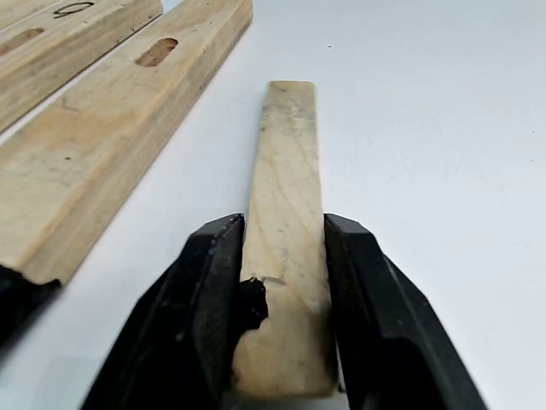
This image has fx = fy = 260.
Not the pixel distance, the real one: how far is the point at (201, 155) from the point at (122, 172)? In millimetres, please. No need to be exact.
36 mm

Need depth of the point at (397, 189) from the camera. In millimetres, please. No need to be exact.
118 mm

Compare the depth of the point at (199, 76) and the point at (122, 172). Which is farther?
the point at (199, 76)

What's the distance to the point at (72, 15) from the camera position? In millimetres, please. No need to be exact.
176 mm

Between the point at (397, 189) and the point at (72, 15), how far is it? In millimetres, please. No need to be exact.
241 mm

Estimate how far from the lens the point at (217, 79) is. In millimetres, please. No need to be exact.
166 mm

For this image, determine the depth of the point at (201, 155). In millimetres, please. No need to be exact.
127 mm

